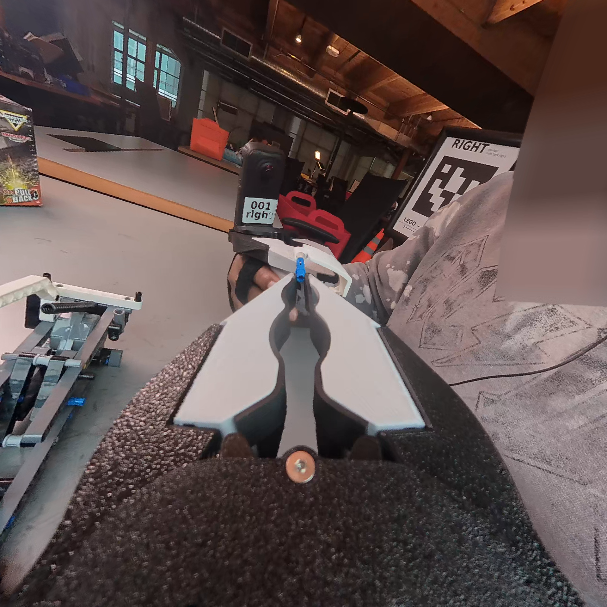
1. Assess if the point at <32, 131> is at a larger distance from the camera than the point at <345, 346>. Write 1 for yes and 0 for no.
1
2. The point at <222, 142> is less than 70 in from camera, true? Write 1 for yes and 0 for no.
0
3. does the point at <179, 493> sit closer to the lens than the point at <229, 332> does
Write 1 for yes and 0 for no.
1
